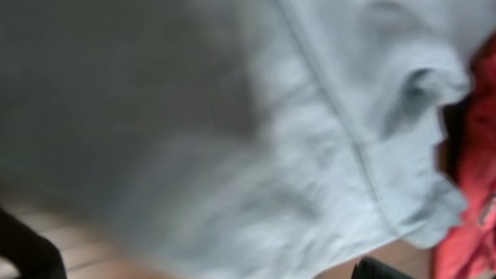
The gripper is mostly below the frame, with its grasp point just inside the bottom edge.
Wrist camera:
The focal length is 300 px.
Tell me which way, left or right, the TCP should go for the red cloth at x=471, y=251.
My answer: right.

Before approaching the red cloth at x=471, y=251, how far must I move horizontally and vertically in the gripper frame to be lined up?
Move the gripper 0.332 metres to the right and 0.190 metres down.

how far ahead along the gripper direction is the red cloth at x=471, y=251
Estimated 0.225 metres.

